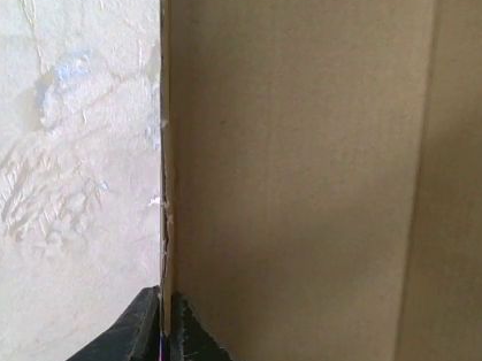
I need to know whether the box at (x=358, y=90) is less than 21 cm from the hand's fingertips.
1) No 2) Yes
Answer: 2
